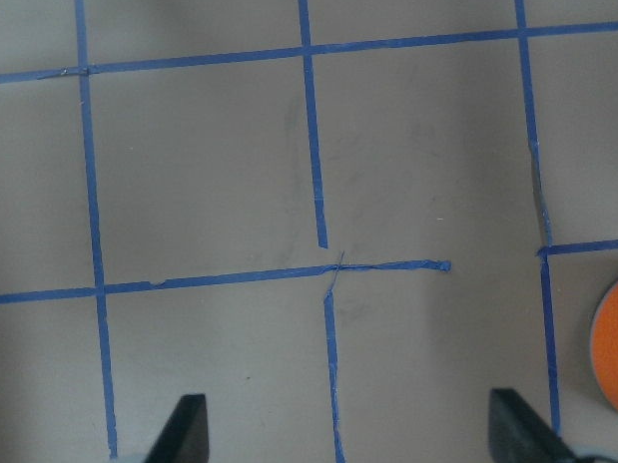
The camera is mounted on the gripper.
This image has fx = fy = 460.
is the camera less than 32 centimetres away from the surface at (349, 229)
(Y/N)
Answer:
N
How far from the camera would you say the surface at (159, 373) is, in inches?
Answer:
19.7 inches
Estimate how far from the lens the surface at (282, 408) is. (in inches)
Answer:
19.7 inches
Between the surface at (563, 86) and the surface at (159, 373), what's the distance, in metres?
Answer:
0.540 metres
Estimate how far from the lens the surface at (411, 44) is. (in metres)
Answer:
0.505 metres
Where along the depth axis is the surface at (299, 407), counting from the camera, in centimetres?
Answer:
50.0 centimetres
